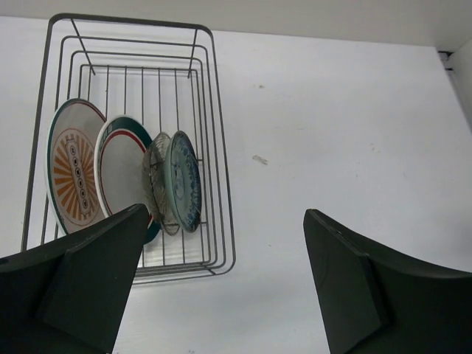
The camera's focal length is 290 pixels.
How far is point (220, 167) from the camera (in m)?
0.53
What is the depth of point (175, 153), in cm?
40.1
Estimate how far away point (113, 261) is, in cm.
11.1
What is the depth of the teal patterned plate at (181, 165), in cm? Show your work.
Physical size ≈ 13.9 cm
Edge pixels: (176, 133), (189, 232)
Size in the image = √((189 - 176)² + (232 - 133)²) = 100 px
Depth = focal length × physical size / size in the image = 290 × 13.9 / 100 = 40.3 cm
